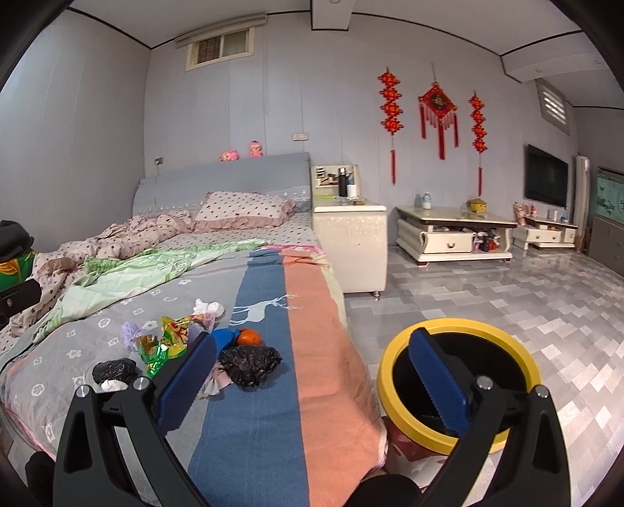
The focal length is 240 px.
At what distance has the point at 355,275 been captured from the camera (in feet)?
4.930

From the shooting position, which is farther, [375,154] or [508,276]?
[375,154]

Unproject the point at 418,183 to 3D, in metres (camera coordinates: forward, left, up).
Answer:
(2.405, -1.202, 0.929)

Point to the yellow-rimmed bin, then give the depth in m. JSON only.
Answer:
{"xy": [497, 356], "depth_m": 0.311}

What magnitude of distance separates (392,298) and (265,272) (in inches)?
42.47

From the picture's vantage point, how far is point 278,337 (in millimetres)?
429

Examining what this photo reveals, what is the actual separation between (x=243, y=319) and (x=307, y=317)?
0.457 feet

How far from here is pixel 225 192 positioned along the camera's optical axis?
1.966 meters

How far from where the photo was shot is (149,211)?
2.064 meters

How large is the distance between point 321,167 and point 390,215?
3.092ft

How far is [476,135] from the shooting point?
7.041 ft

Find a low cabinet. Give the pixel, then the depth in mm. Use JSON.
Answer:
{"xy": [452, 238], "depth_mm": 1926}

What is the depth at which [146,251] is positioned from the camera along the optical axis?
1.158 metres

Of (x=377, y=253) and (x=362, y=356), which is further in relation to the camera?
(x=377, y=253)

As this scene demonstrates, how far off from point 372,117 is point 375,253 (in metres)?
1.685

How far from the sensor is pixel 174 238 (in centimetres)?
161.0

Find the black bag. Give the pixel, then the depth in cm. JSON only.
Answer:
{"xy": [249, 364], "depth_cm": 31.5}

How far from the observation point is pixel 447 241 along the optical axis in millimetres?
1937

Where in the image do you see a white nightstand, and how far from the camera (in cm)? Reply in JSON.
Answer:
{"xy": [351, 249], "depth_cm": 144.7}

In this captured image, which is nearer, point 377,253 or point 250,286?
point 250,286

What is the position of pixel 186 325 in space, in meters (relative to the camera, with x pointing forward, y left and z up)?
(0.370, 0.220, -0.104)
